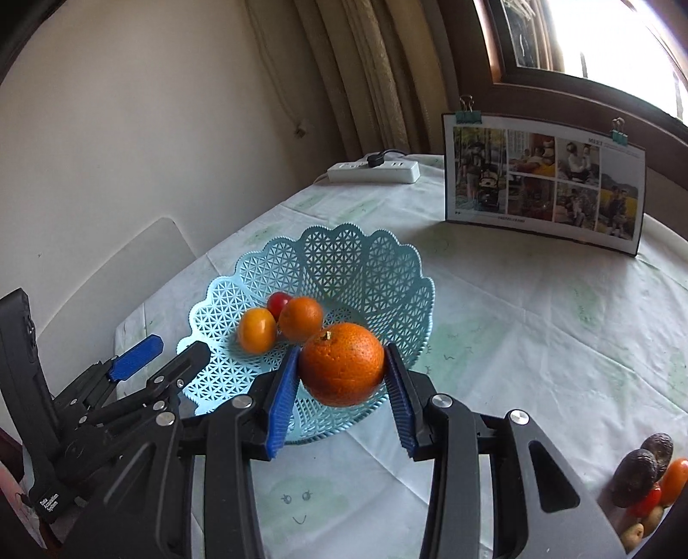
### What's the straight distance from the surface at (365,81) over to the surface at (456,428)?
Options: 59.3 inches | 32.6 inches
32.6 inches

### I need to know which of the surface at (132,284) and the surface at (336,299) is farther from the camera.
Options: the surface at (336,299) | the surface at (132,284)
the surface at (132,284)

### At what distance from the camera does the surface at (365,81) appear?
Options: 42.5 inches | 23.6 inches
23.6 inches

